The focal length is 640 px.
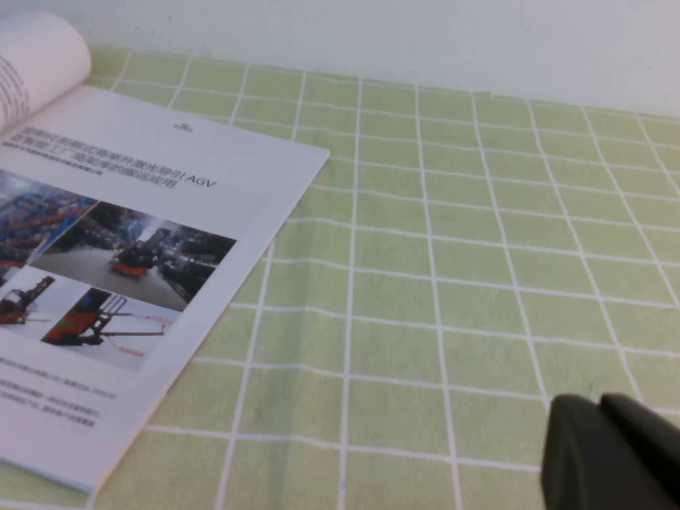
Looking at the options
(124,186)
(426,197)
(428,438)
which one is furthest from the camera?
(426,197)

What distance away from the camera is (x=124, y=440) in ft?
0.87

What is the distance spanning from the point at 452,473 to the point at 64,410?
164 mm

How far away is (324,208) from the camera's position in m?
0.40

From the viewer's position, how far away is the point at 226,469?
0.26 meters

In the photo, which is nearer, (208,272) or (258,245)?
(208,272)

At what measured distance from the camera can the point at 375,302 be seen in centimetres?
34.3

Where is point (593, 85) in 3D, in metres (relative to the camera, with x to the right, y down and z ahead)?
(0.214, -0.154, 0.545)

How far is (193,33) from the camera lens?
1.758 feet

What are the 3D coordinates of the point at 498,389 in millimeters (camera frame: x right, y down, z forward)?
(76, 57, 306)

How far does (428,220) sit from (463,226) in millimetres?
22

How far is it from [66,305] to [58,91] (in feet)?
0.68

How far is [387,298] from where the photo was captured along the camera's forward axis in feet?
1.14

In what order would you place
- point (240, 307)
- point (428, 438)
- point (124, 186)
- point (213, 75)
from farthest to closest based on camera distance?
point (213, 75) → point (124, 186) → point (240, 307) → point (428, 438)

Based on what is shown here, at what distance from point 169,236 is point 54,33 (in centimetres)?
19.2

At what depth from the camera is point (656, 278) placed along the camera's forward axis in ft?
1.26

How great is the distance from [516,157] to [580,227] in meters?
0.09

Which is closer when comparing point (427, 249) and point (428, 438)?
point (428, 438)

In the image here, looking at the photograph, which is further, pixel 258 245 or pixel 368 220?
pixel 368 220

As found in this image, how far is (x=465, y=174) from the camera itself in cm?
45.3

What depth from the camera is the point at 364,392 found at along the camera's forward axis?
0.30m

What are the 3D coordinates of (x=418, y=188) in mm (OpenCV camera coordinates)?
(54, -54, 433)

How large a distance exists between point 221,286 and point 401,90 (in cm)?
28.2
